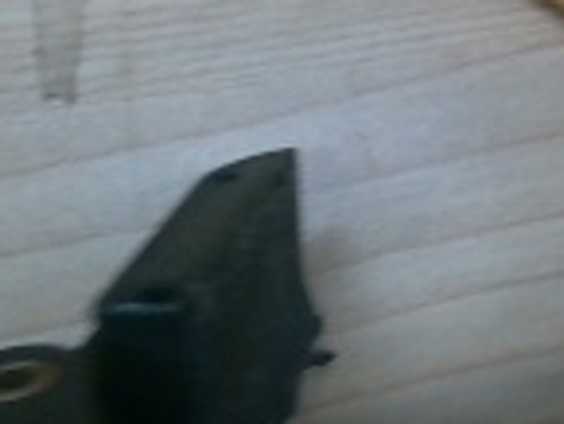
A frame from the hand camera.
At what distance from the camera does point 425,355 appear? Looks like 105 mm.
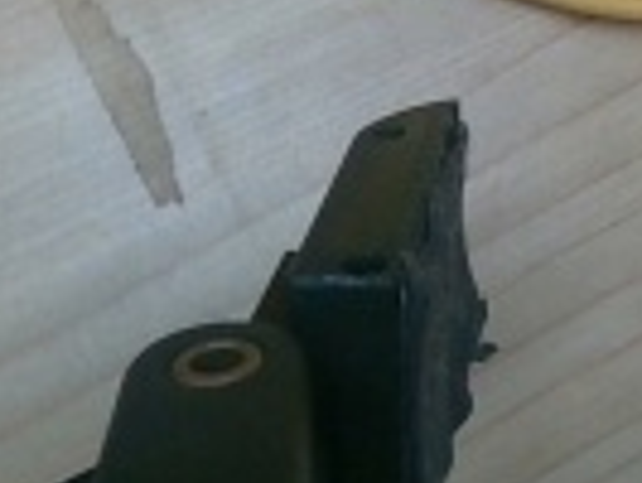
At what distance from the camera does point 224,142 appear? Looks like 179 mm.
